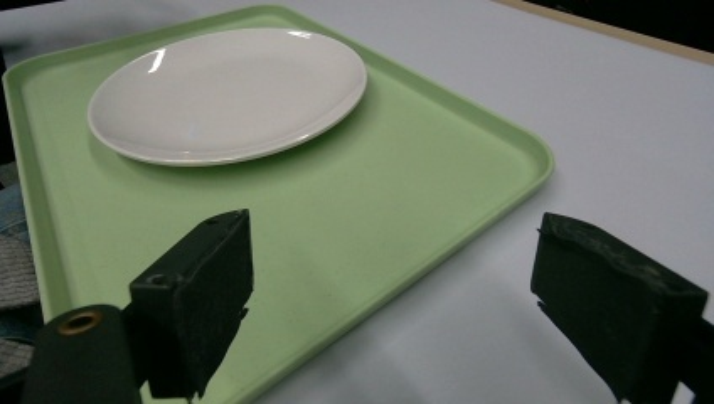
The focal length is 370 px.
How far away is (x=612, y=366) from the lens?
0.230 feet

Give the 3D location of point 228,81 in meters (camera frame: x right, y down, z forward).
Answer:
(-0.111, -0.104, 0.315)

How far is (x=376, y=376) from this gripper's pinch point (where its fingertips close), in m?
0.08

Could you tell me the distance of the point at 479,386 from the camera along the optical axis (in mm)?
151

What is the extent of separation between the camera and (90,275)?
19.3 cm

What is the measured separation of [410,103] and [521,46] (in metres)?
0.16

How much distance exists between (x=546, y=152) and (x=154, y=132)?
0.27 metres

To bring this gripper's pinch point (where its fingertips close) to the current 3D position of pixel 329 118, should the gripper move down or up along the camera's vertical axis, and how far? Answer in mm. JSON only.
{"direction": "up", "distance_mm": 65}

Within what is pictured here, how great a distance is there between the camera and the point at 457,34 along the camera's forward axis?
1.230ft

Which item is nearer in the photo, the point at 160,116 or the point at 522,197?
the point at 522,197

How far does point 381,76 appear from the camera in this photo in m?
0.31

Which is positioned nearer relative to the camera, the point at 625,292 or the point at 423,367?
the point at 625,292

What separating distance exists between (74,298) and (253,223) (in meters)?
0.10

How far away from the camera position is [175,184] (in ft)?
0.78

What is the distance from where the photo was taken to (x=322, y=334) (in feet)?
0.50

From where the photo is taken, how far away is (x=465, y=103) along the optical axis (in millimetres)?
262

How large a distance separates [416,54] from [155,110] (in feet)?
0.77

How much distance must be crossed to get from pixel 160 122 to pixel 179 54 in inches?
3.70

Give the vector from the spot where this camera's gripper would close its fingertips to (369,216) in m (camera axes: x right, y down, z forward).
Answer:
(-0.001, 0.002, 0.099)

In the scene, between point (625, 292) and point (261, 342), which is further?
point (261, 342)

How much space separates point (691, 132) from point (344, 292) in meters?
0.27

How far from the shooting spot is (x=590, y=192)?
22.1 cm

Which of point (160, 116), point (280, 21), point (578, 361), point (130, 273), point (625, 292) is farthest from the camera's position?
point (280, 21)

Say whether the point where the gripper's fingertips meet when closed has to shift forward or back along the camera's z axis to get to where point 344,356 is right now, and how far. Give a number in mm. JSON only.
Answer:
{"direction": "forward", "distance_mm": 50}

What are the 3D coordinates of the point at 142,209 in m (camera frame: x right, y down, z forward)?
(-0.131, 0.005, 0.223)

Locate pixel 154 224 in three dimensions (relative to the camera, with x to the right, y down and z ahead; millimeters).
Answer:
(-119, 14, 214)

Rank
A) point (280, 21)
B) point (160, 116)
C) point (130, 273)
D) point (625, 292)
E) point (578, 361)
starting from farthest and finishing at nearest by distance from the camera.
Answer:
point (280, 21)
point (160, 116)
point (130, 273)
point (578, 361)
point (625, 292)
